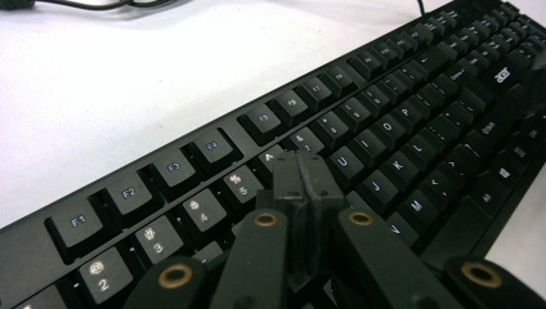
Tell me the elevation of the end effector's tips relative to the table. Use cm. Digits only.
3.2
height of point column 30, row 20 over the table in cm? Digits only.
0.0
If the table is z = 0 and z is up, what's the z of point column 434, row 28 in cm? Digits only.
2.3
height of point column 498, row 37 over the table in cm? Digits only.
2.1
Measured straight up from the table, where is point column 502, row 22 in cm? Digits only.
2.1
